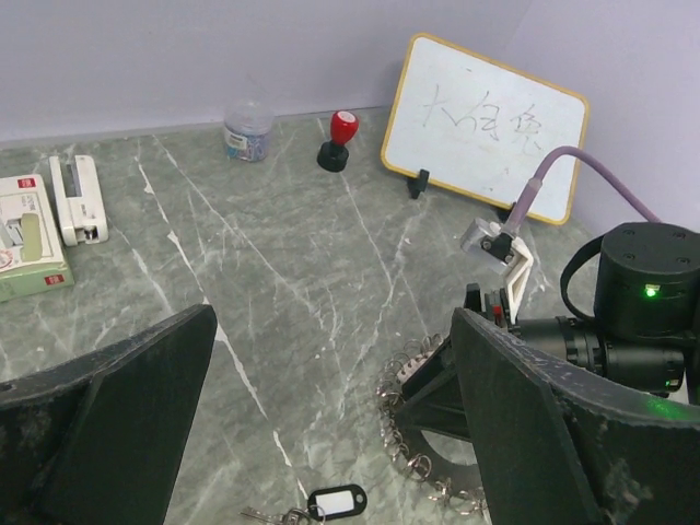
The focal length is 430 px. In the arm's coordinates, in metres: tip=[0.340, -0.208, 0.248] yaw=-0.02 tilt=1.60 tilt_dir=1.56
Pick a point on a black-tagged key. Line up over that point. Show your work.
Black-tagged key: at (336, 502)
Spot straight below the gripper: (256, 492)
Offset right in the picture ≈ 0.061 m
Offset up in the picture ≈ -0.002 m
Picture right, in the arm's axes = (cos(yaw), sin(yaw)) = (cos(-0.02), sin(-0.02)) = (1.000, -0.020)
Picture up, in the arm's axes = (-sin(yaw), cos(yaw)) = (0.020, 1.000)
Move = offset right × picture right + offset up × picture up = 0.061 × (1.000, -0.020) + (-0.002) × (0.020, 1.000) = (0.061, -0.003) m
Target = tip + move = (0.340, -0.208) + (0.061, -0.003) = (0.401, -0.211) m
Distance to move = √(0.061² + (-0.003)²) = 0.061 m
Lined up to begin with (within 0.02 m)? 0.061 ≥ 0.02, so no
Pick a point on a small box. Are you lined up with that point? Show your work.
Small box: at (35, 267)
Spot straight below the gripper: (256, 492)
Offset right in the picture ≈ -0.204 m
Offset up in the picture ≈ 0.136 m
Picture right, in the arm's axes = (cos(yaw), sin(yaw)) = (cos(-0.02), sin(-0.02)) = (1.000, -0.020)
Picture up, in the arm's axes = (-sin(yaw), cos(yaw)) = (0.020, 1.000)
Move = offset right × picture right + offset up × picture up = -0.204 × (1.000, -0.020) + 0.136 × (0.020, 1.000) = (-0.201, 0.140) m
Target = tip + move = (0.340, -0.208) + (-0.201, 0.140) = (0.139, -0.068) m
Distance to move = √((-0.201)² + 0.140²) = 0.245 m
Lined up (within 0.02 m)? 0.245 ≥ 0.02, so no
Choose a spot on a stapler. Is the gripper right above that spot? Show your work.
Stapler: at (81, 212)
Spot straight below the gripper: (256, 492)
Offset right in the picture ≈ -0.198 m
Offset up in the picture ≈ 0.207 m
Picture right, in the arm's axes = (cos(yaw), sin(yaw)) = (cos(-0.02), sin(-0.02)) = (1.000, -0.020)
Picture up, in the arm's axes = (-sin(yaw), cos(yaw)) = (0.020, 1.000)
Move = offset right × picture right + offset up × picture up = -0.198 × (1.000, -0.020) + 0.207 × (0.020, 1.000) = (-0.194, 0.211) m
Target = tip + move = (0.340, -0.208) + (-0.194, 0.211) = (0.146, 0.003) m
Distance to move = √((-0.194)² + 0.211²) = 0.287 m
Lined up (within 0.02 m)? 0.287 ≥ 0.02, so no
